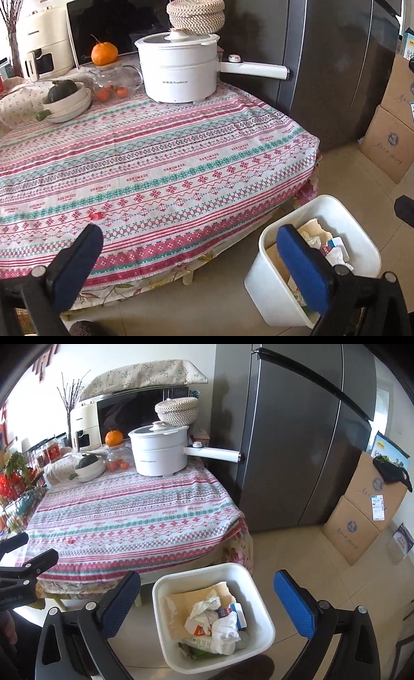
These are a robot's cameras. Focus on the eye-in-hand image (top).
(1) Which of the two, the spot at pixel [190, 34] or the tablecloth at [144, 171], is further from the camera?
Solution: The spot at pixel [190, 34] is deeper.
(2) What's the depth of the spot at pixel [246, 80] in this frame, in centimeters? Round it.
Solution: 78 cm, roughly.
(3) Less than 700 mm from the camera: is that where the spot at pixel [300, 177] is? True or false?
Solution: true
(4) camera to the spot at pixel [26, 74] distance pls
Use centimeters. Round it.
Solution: Approximately 52 cm.
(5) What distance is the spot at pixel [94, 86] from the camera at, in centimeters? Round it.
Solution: Roughly 54 cm.
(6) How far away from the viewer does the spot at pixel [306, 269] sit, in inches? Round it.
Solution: 3 in, roughly.
